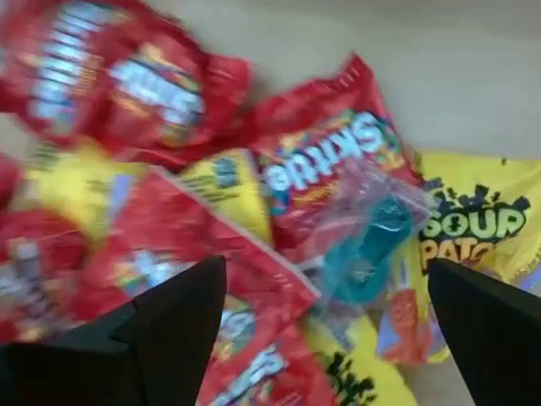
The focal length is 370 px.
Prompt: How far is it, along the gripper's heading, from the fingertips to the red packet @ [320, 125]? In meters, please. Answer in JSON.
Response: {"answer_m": 0.050}

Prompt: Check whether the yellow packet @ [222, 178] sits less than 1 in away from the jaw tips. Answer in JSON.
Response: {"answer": false}

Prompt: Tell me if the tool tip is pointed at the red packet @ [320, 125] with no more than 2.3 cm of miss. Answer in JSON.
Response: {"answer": false}

